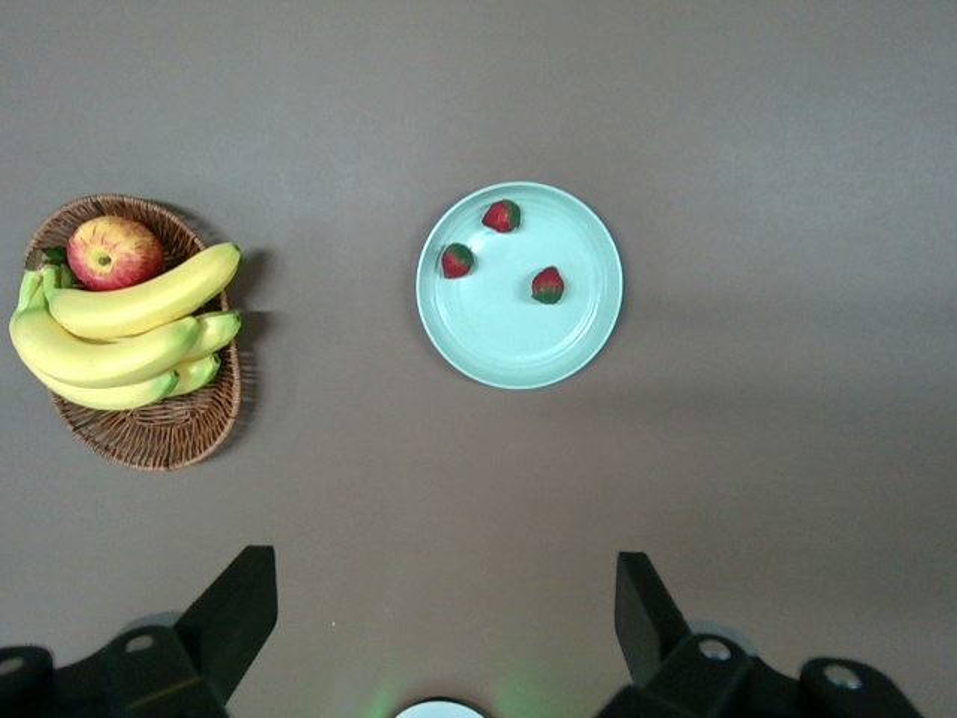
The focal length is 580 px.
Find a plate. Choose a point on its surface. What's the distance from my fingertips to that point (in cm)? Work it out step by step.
Where the fingertips would meet: pixel (446, 584), depth ≈ 16.4 cm
Plate: pixel (506, 340), depth ≈ 58.7 cm
Forward = object depth − fingertip depth = 58.7 − 16.4 = 42.3 cm
Right of the fingertips ≈ 3.3 cm
Down from the fingertips ≈ -8.8 cm
Straight-line distance = √(forward² + right² + down²) = √(42.3² + 3.3² + (-8.8)²) = 43.3 cm
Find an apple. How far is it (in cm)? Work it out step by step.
Pixel: (114, 253)
Edge pixels: (115, 216), (115, 289)
Apparent size = 289 − 216 = 73 px
Physical size ≈ 6.6 cm
Distance from the camera = focal length × physical size ÷ apparent size = 580 × 6.6 ÷ 73 = 52.4 cm
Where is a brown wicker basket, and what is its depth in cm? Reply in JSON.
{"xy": [168, 434], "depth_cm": 61.8}
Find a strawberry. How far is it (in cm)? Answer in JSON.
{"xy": [503, 216], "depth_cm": 53.6}
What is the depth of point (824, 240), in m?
0.56
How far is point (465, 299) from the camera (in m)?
0.58
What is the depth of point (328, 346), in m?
0.60
